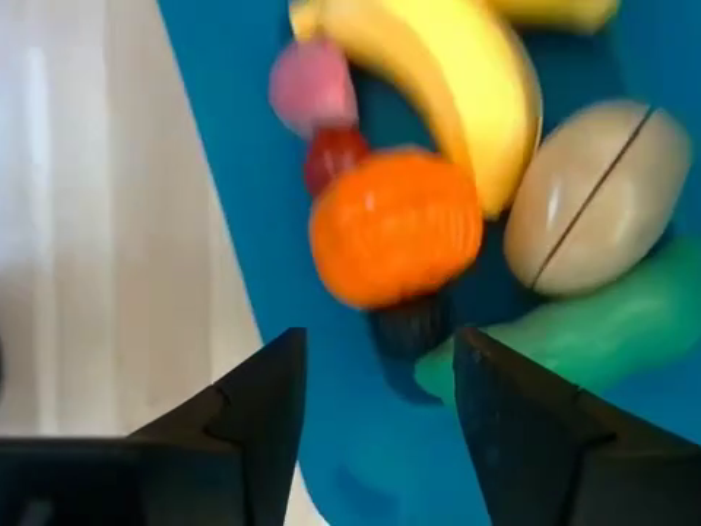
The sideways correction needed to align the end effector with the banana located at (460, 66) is 2.2 cm right.
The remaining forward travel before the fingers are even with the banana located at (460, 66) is 4.3 cm.
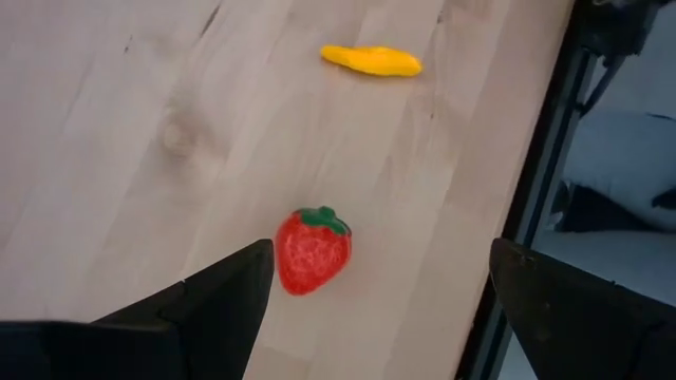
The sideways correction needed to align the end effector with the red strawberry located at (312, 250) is 2.5 cm left.
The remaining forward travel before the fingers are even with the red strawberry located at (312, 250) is 5.7 cm.
